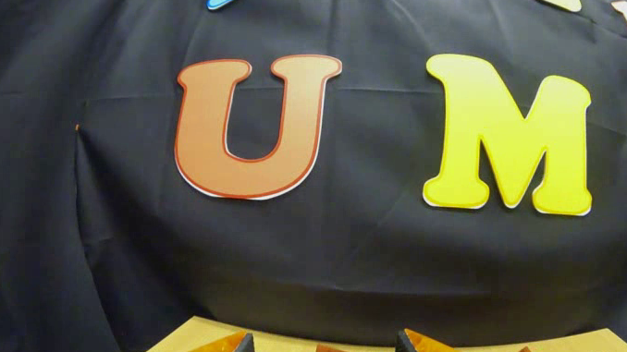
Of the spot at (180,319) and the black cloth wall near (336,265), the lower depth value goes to the black cloth wall near (336,265).
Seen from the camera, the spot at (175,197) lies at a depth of 0.480 m.
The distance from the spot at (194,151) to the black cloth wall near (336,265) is 0.320 m.
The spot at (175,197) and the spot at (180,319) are 0.303 m apart.
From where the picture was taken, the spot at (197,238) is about 0.467 m away.
